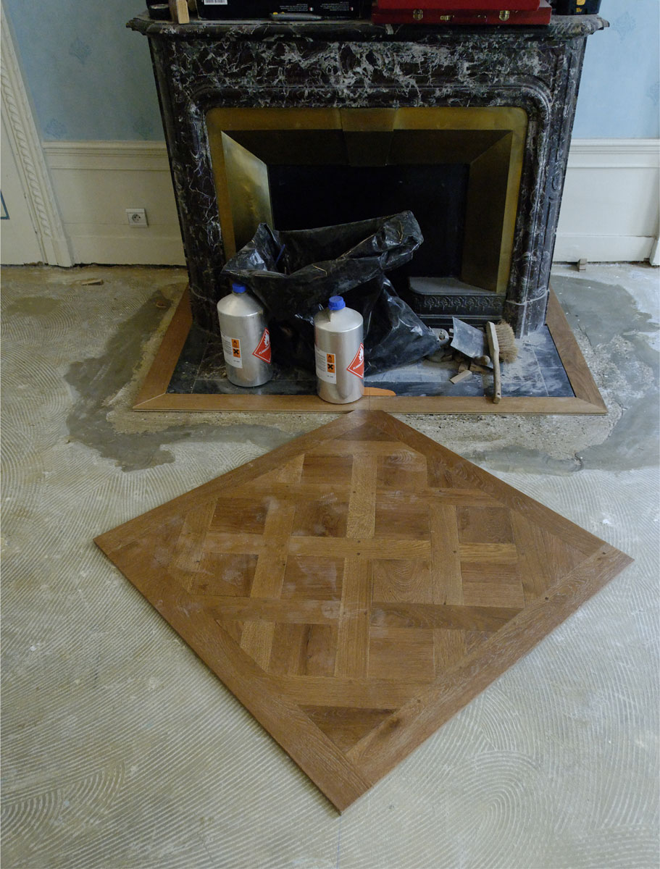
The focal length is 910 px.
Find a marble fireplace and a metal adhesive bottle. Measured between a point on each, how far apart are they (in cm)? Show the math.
Marble fireplace: pixel (374, 147), depth ≈ 276.7 cm
Metal adhesive bottle: pixel (339, 353), depth ≈ 265.5 cm
Gap in the image plane ≈ 64.4 cm
Depth gap = 276.7 - 265.5 = 11.2 cm
Distance = √(gap in the image plane² + depth gap²) = √(64.4² + 11.2²) = 65.4 cm
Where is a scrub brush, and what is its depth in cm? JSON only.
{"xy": [500, 352], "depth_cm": 288.8}
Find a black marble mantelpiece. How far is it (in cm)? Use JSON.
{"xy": [372, 84], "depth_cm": 260.6}
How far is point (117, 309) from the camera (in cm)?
331.6
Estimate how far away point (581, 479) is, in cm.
247.5
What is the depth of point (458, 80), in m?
2.586
